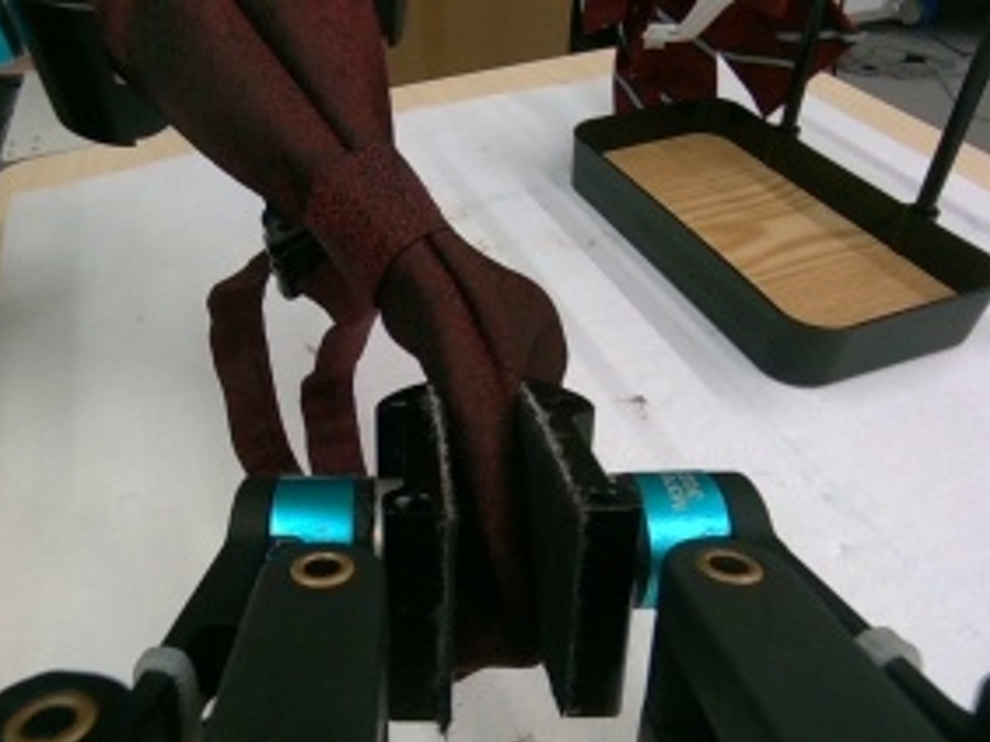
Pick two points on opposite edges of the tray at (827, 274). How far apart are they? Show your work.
Physical size ≈ 20.9 cm
Edge pixels: (576, 137), (946, 349)
Size in pixels = √((946 − 576)² + (349 − 137)²) = 426 px
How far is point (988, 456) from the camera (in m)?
0.269
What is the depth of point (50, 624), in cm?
24.5
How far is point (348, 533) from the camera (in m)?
0.083
